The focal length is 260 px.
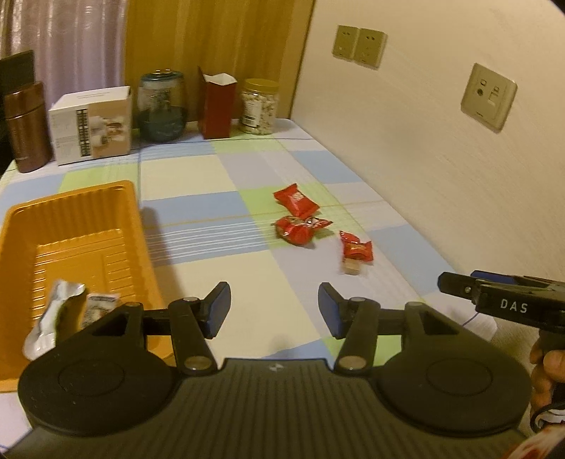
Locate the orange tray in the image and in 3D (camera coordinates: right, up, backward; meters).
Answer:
[70,215], at (-0.291, 0.011, -0.295)

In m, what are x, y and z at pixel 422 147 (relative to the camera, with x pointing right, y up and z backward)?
(0.273, 0.140, -0.419)

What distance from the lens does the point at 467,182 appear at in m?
0.35

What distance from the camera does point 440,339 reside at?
62mm

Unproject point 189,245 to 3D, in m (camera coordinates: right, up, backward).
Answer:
(-0.116, -0.030, -0.348)

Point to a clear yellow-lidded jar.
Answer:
(257, 106)

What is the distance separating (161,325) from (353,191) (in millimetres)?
493

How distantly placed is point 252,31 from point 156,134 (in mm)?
377

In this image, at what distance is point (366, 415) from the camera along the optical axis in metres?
0.04

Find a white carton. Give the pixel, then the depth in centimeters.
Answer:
(90, 125), 42.2 centimeters

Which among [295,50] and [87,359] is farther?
[295,50]

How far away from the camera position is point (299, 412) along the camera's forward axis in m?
0.04

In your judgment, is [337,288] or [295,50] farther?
[295,50]

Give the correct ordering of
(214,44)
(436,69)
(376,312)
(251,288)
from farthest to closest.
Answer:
(214,44) → (436,69) → (251,288) → (376,312)

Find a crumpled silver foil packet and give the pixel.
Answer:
[53,317]

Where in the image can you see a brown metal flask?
(25, 126)

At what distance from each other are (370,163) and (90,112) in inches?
24.02

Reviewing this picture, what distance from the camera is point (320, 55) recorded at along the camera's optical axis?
612mm

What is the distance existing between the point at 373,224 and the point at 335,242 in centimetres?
10.1

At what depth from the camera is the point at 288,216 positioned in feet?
1.28

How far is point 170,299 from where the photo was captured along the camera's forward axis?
0.914 ft

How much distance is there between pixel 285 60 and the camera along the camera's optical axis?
2.184 ft

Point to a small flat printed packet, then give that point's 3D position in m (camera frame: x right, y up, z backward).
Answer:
[99,305], at (-0.186, -0.088, -0.226)
